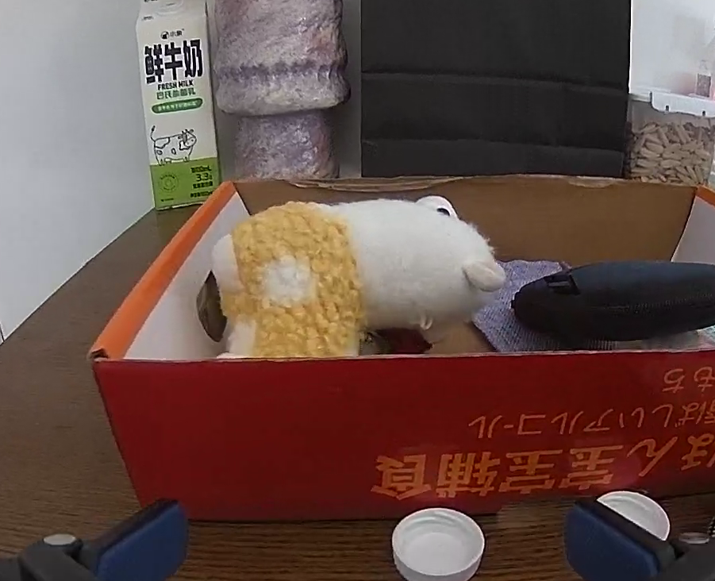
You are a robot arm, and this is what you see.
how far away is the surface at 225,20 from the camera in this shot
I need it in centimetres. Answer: 52
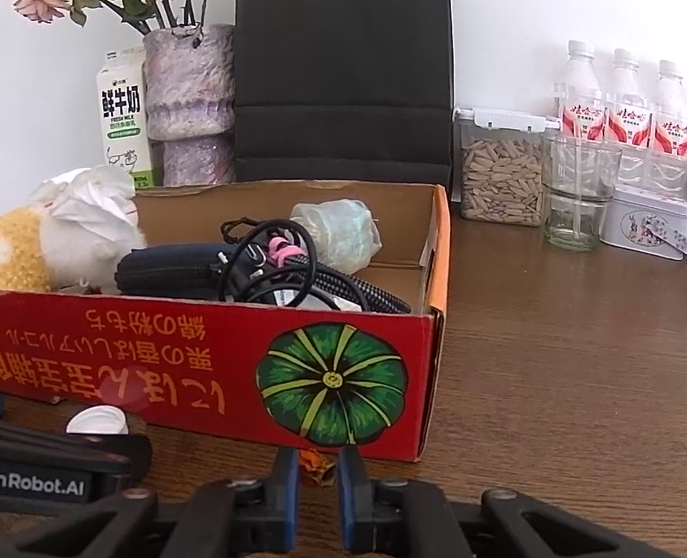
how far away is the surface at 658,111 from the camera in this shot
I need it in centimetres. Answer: 50
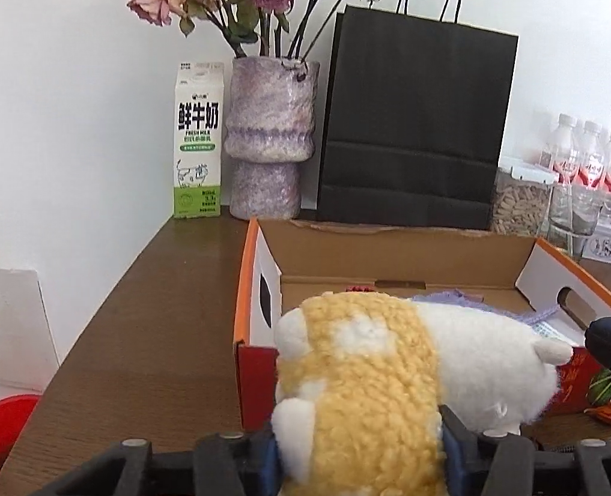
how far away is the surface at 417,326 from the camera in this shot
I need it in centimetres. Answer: 14
